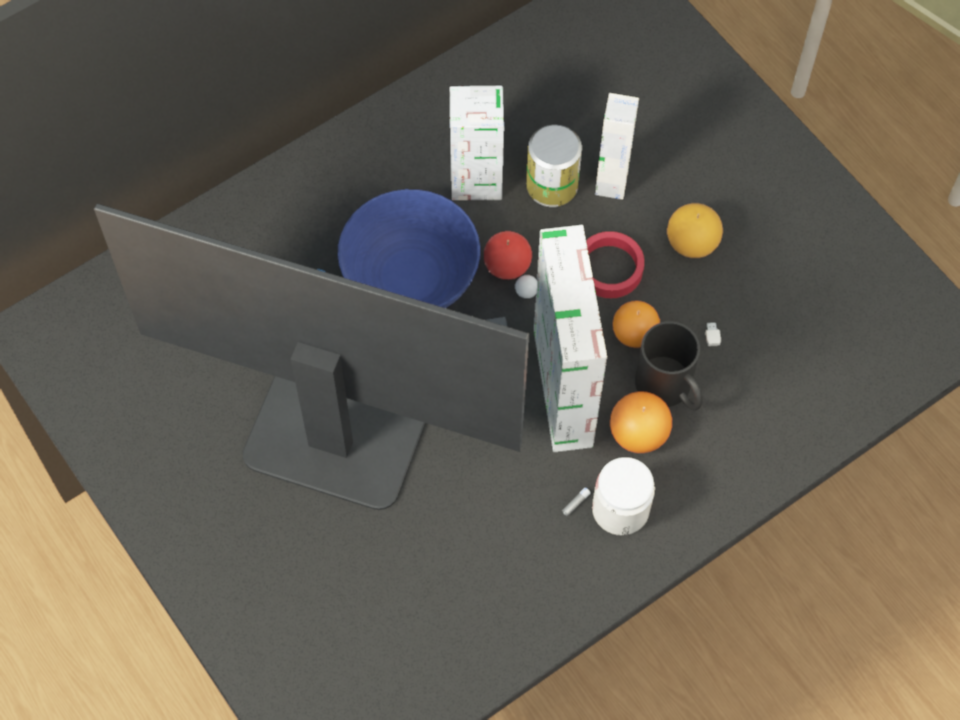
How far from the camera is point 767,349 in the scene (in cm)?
251.2

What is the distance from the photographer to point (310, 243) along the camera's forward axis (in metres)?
2.582

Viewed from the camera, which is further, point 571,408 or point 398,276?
point 398,276

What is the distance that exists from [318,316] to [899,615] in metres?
1.462

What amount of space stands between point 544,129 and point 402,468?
52.2cm

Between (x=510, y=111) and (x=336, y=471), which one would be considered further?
(x=510, y=111)

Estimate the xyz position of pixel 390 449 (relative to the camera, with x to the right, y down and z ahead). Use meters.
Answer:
(-0.121, 0.121, 2.433)

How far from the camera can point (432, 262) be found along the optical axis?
8.416 ft

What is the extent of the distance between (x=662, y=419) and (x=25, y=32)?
3.106ft

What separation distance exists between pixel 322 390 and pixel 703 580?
1149 millimetres

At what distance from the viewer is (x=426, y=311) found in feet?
6.607

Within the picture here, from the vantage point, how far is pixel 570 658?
233.3 centimetres

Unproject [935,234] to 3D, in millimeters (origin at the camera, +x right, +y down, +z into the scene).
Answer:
(877, -242, 3474)

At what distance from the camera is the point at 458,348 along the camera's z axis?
2071mm

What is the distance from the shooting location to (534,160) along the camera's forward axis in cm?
252.0

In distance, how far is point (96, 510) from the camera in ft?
10.565
